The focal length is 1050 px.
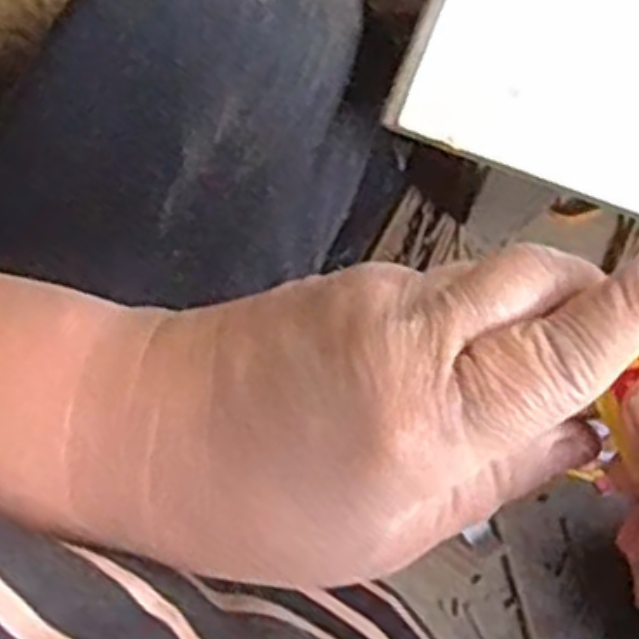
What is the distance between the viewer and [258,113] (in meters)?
0.40

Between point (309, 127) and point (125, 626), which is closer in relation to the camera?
point (125, 626)

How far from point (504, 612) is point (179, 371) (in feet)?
2.00

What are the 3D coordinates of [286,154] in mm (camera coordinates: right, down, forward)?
(-13, -65, 414)

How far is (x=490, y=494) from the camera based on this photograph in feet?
0.78

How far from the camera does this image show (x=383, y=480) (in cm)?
21.0

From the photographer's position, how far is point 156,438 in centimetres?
23.0

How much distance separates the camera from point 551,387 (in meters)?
0.21

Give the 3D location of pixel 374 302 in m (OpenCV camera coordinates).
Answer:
(0.012, -0.004, 0.225)

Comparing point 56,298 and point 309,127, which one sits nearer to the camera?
point 56,298

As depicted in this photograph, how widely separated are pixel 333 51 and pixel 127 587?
250 mm

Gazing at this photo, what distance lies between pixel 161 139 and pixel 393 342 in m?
0.21

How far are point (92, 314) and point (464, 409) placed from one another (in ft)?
0.30

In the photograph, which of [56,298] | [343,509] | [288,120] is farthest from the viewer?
[288,120]

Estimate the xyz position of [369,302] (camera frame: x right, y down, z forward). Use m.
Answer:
(0.011, -0.004, 0.226)

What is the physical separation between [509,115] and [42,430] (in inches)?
9.05

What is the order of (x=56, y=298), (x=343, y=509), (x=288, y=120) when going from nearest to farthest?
(x=343, y=509), (x=56, y=298), (x=288, y=120)

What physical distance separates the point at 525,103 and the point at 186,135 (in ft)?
0.43

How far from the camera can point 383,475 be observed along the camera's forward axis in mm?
209

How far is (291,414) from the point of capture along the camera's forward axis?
21.9 centimetres

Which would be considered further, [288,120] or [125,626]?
[288,120]

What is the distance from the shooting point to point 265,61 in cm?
39.7

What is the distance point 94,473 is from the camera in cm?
23.4
